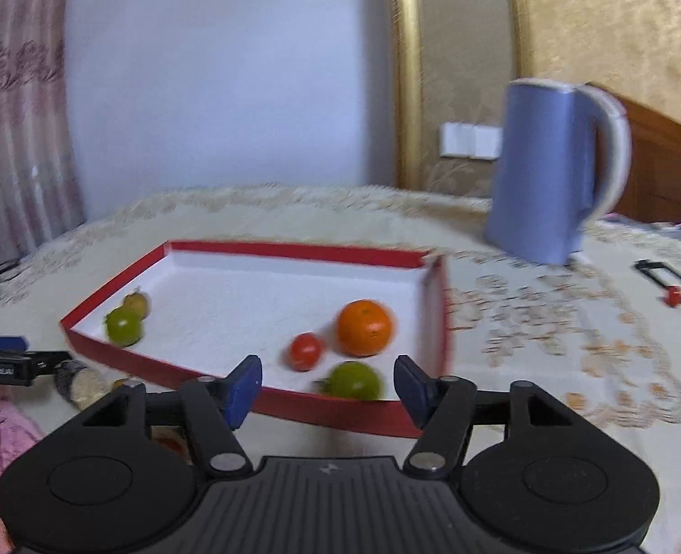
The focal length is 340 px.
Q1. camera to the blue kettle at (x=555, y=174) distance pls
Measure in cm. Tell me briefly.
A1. The camera is 33.9 centimetres from the blue kettle at (x=555, y=174).

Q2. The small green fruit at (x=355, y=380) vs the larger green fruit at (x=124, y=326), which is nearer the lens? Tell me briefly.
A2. Pretty sure it's the small green fruit.

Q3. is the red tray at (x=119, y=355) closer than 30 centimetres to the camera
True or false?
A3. true

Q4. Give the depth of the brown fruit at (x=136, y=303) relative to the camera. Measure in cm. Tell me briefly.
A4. 28.2 centimetres from the camera.

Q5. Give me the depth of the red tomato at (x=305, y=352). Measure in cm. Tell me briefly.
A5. Maybe 23.3 centimetres.

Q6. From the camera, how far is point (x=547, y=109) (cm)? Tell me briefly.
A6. The depth is 31.4 centimetres.

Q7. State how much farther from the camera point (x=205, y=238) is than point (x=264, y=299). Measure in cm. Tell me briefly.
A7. About 16.4 centimetres further away.

